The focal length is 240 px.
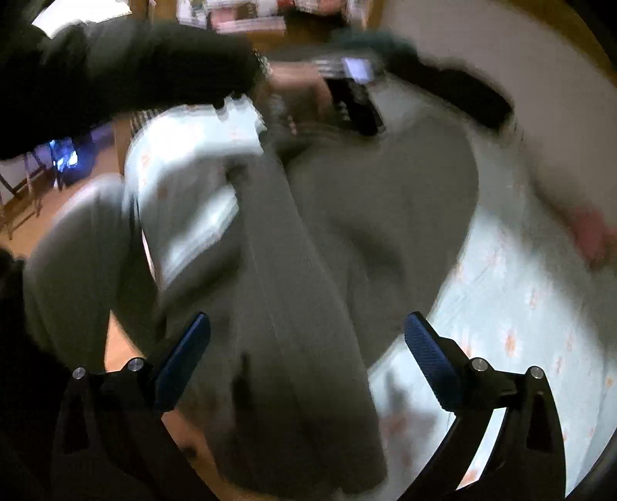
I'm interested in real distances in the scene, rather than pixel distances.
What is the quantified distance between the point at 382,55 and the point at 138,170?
3.056ft

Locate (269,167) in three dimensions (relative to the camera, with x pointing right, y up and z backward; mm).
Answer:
(-45, 92, -255)

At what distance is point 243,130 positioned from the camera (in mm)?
382

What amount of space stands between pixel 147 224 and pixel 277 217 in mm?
264

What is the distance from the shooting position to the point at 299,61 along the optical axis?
2.108 feet

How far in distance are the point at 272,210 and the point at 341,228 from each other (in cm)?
6.7

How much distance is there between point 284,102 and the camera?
0.801 ft

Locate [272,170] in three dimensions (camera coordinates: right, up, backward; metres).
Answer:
(-0.041, 0.085, -0.251)

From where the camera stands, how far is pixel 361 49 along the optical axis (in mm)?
719

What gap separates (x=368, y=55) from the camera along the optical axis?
69.0 cm

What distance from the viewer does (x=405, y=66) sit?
2.061 ft

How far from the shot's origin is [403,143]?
0.34 meters

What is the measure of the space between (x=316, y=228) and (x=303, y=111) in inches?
6.05

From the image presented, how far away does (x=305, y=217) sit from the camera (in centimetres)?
22.4

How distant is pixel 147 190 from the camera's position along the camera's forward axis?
35.0 cm

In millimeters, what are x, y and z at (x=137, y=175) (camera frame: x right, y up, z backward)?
(-356, 152, -383)
